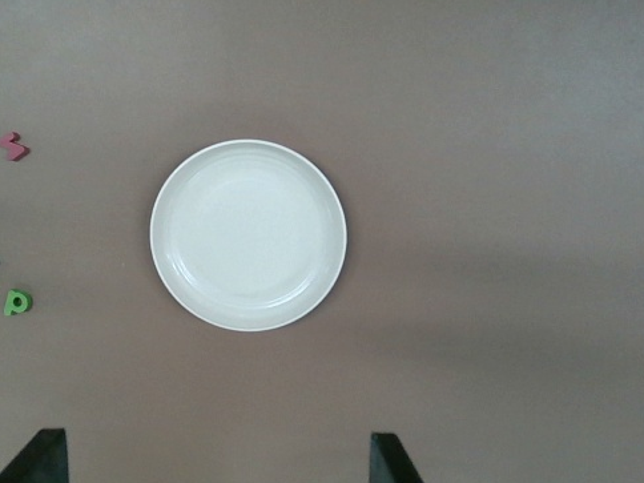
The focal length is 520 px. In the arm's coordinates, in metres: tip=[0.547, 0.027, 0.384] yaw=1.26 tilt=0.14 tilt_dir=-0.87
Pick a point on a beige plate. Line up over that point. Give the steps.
Beige plate: at (248, 234)
Going straight down, the gripper lands at: (270, 228)
Error right in the image ≈ -0.023 m
Error up in the image ≈ -0.006 m
Image right, in the arm's axes = (cos(yaw), sin(yaw)) = (cos(1.26), sin(1.26)) = (0.306, 0.952)
Image up, in the arm's axes = (-sin(yaw), cos(yaw)) = (-0.952, 0.306)
Move = error right · image right + error up · image up = -0.023 · (0.306, 0.952) + (-0.006) · (-0.952, 0.306) = (-0.001, -0.024) m
Goal = tip + move = (0.547, 0.027) + (-0.001, -0.024) = (0.546, 0.003) m
Length of the move = √((-0.001)² + (-0.024)²) = 0.024 m
Lined up before the move (within 0.02 m)? 0.024 ≥ 0.02, so no
